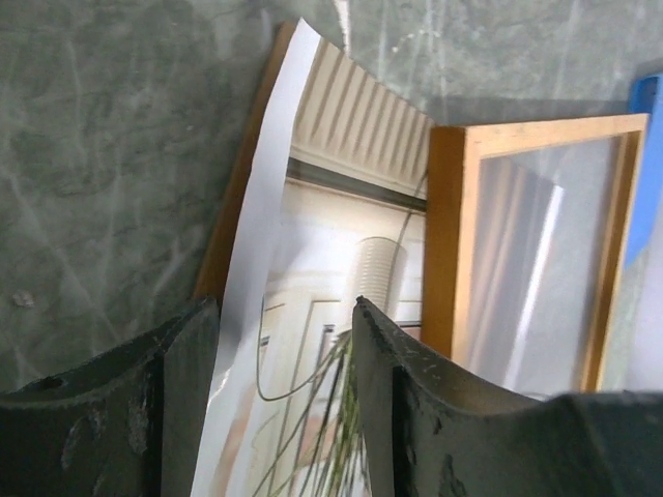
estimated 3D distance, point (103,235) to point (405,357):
9.5 cm
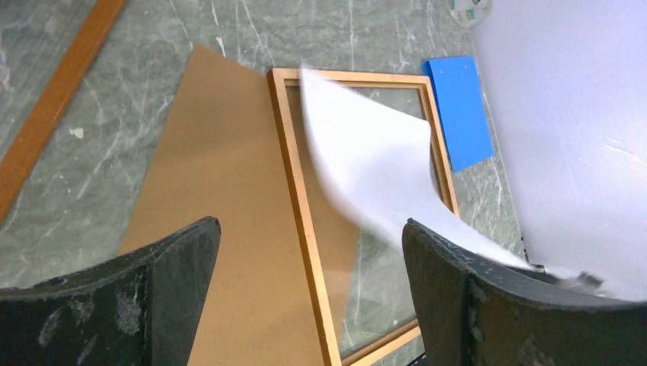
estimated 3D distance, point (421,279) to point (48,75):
40.9 cm
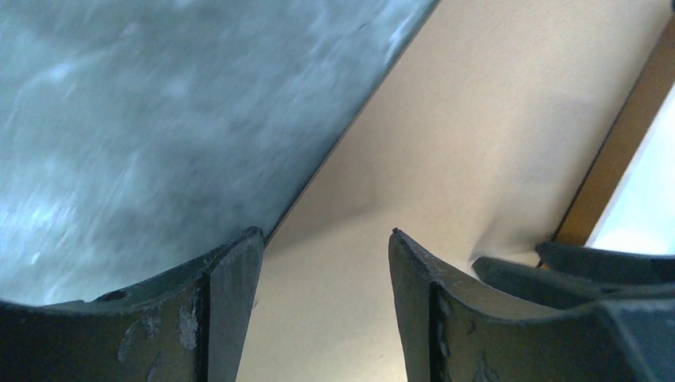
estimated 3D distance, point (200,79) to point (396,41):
8.3 cm
